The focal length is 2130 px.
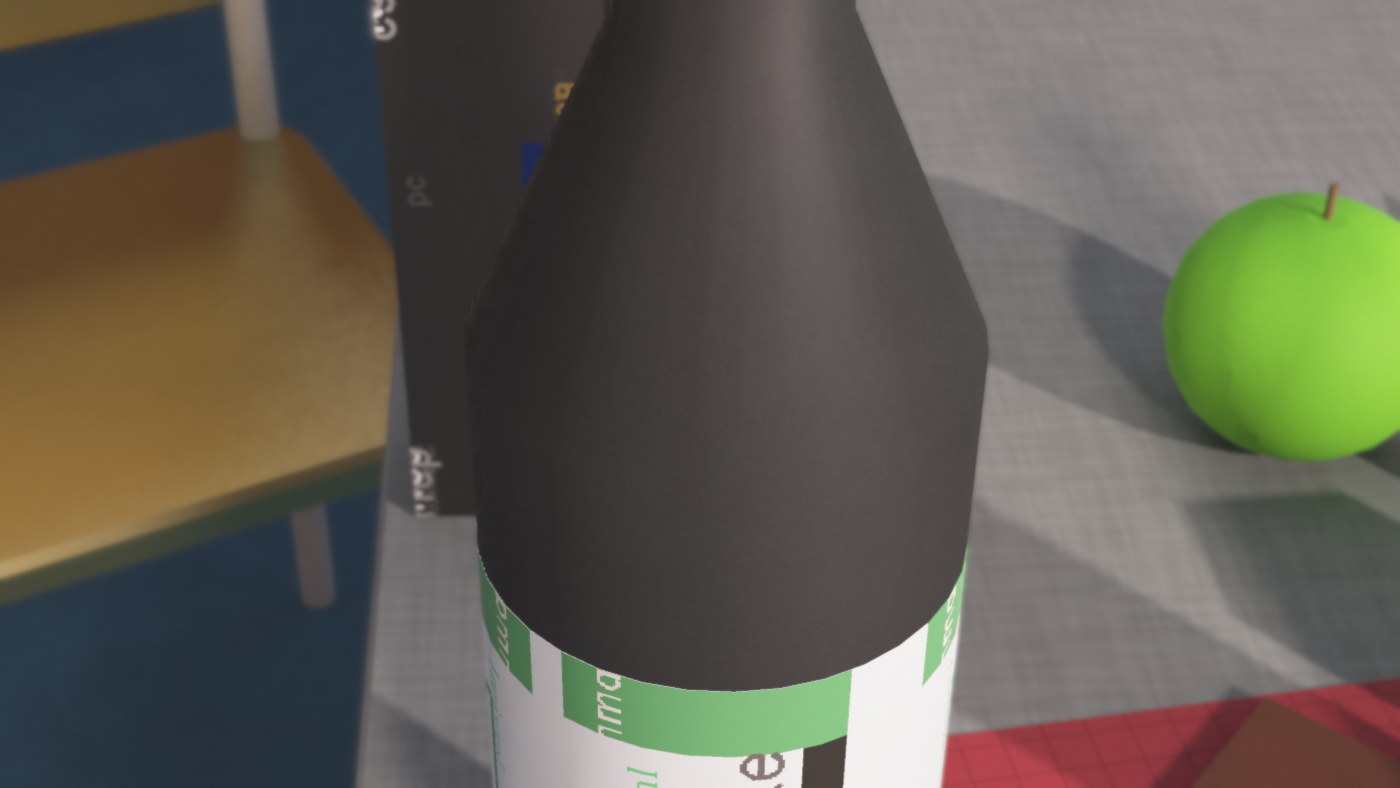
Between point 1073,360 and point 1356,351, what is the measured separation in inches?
3.94

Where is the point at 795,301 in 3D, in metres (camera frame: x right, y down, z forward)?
(0.012, -0.012, 0.275)

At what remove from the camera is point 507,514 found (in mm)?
302

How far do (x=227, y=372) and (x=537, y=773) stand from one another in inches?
41.02

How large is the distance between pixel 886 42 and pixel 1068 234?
0.461ft

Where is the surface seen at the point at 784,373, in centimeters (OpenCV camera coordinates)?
(1.1, -0.3, 27.6)

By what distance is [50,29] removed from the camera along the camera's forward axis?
1.453 meters

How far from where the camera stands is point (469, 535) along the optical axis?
56.0cm

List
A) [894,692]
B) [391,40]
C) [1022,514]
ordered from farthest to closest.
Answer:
1. [1022,514]
2. [391,40]
3. [894,692]

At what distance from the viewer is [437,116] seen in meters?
0.493

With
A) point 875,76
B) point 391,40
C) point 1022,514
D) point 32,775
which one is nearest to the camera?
point 875,76

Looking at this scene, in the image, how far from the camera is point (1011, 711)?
51.0cm

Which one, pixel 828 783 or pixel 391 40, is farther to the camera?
pixel 391 40

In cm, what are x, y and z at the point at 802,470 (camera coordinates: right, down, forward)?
(1.3, 1.0, 28.0)

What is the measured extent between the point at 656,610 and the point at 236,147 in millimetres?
1322

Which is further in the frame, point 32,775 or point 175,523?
point 32,775

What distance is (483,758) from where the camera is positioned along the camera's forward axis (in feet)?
1.626

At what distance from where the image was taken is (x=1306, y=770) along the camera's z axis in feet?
1.579

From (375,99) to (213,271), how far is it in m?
1.174

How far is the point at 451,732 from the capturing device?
50.2 centimetres

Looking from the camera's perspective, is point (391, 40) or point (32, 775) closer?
point (391, 40)

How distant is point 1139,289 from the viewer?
65.7cm

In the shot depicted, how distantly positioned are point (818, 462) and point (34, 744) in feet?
5.082
